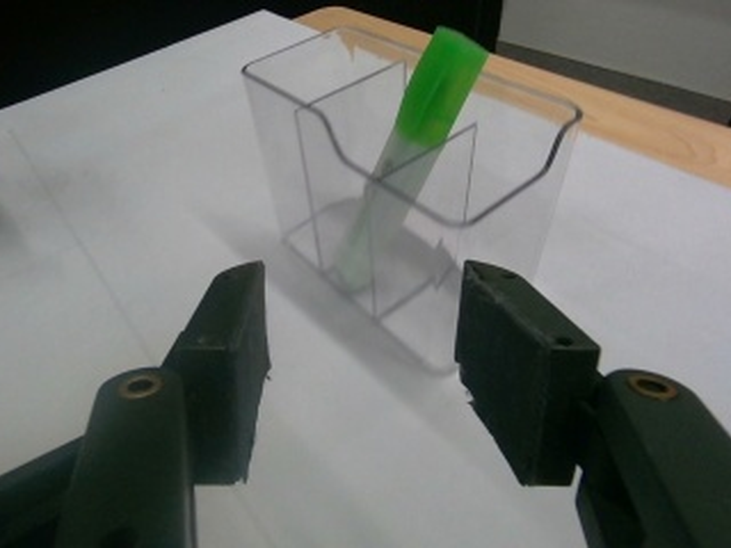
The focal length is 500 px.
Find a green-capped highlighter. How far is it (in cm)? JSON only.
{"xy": [382, 220], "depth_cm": 18.6}
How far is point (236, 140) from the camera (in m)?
0.374
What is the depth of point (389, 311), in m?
0.227
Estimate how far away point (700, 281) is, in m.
0.236
